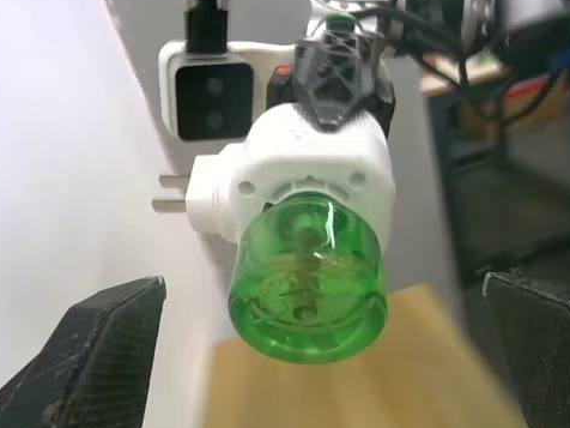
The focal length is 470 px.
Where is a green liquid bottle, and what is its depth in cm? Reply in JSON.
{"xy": [308, 297], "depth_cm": 12.7}
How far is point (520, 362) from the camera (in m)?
0.089
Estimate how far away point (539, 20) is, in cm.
29.7
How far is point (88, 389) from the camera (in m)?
0.065
